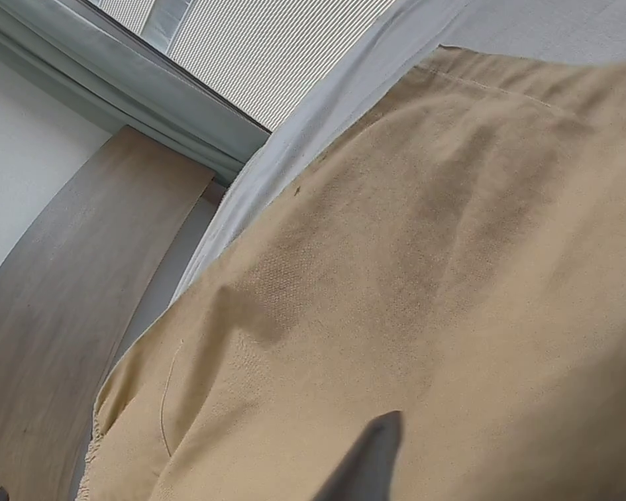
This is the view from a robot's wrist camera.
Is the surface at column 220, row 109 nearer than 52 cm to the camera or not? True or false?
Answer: False.
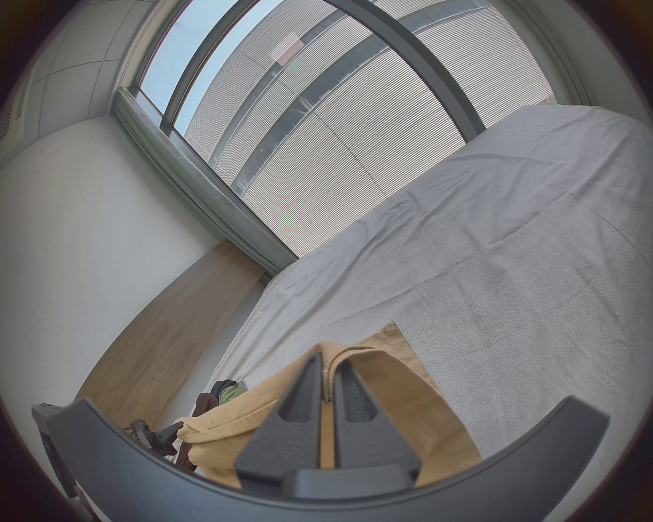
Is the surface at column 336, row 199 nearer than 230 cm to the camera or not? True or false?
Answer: True.
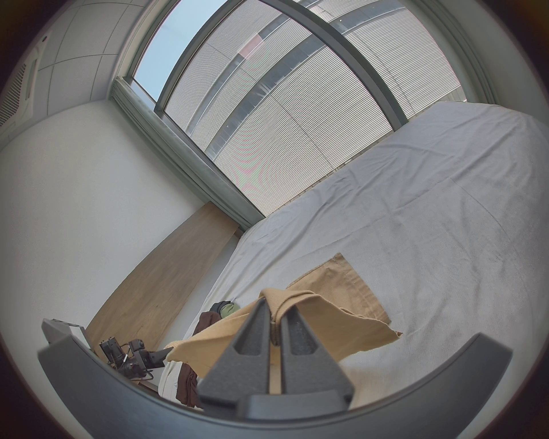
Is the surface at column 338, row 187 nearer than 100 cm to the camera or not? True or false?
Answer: True.
